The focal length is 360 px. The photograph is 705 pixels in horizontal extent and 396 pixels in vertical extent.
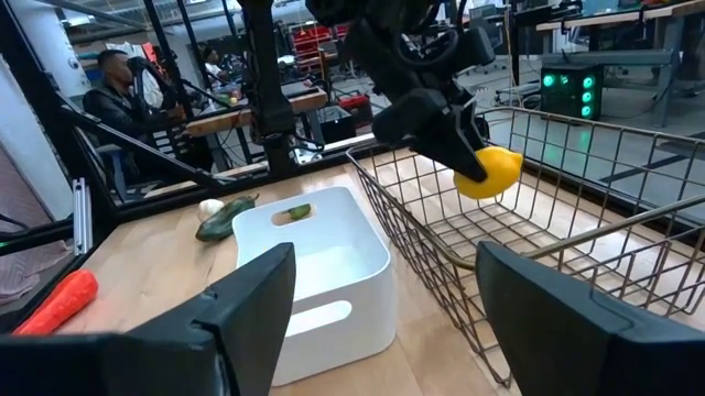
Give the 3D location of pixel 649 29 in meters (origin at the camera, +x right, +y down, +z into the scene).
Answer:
(2.442, -1.405, 2.916)

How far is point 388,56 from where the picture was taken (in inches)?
14.05

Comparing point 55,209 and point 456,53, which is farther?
point 55,209

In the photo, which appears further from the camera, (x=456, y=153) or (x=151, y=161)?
(x=151, y=161)

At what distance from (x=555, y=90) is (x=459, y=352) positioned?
387.7cm

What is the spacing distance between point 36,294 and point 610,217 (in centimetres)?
77.0

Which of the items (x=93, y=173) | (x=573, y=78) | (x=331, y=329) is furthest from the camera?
(x=573, y=78)

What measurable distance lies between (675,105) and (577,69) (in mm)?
844

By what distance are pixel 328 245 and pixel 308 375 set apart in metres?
0.185

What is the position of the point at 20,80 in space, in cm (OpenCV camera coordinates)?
(-58.7, -21.0, 62.7)

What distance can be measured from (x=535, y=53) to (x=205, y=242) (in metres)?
4.583

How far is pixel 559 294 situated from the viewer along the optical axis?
0.235 ft

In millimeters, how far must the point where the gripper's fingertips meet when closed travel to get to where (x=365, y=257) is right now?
312

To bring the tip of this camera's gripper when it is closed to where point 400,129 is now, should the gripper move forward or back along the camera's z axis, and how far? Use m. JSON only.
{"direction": "forward", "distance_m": 0.201}

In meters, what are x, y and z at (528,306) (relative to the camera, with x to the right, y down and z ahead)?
(0.040, 0.024, 0.081)

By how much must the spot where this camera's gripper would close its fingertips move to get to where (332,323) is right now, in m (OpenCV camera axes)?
(-0.026, 0.075, 0.159)

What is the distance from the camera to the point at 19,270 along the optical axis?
8.770 ft

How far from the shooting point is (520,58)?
14.079 feet

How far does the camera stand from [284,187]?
734mm

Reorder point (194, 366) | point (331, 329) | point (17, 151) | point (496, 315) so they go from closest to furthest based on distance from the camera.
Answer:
point (194, 366) < point (496, 315) < point (331, 329) < point (17, 151)

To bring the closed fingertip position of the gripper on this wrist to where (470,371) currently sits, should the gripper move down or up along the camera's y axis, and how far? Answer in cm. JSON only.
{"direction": "down", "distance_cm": 10.9}

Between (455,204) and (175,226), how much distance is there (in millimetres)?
506

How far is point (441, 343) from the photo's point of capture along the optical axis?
0.959ft

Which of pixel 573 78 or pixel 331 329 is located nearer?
pixel 331 329

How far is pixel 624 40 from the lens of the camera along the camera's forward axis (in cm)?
316.1

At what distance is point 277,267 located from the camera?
86 mm

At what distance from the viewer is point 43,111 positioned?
65.2 centimetres
